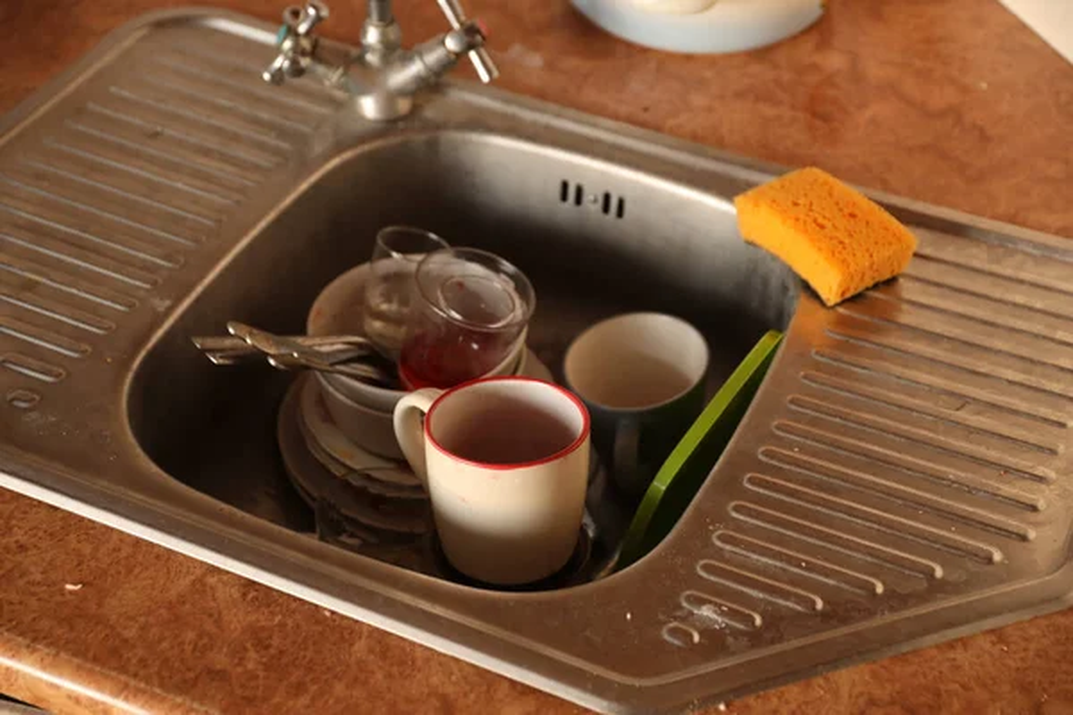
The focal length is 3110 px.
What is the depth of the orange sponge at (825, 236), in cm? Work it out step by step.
Edges: (763, 184), (885, 281)
Real size ≈ 9.4 cm
Size in the image = sqrt((885 - 763)^2 + (281 - 184)^2) = 156 px
Depth = focal length * real size / size in the image = 3110 * 9.4 / 156 = 187.4 cm
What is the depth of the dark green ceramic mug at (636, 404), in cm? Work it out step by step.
Edges: (634, 312), (634, 498)
Real size ≈ 11.5 cm
Size in the image = 498 - 312 = 186 px
Depth = focal length * real size / size in the image = 3110 * 11.5 / 186 = 192.3 cm
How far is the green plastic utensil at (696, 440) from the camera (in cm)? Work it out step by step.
Edges: (774, 330), (621, 569)
Real size ≈ 16.5 cm
Size in the image = sqrt((774 - 621)^2 + (569 - 330)^2) = 284 px
Depth = focal length * real size / size in the image = 3110 * 16.5 / 284 = 180.7 cm
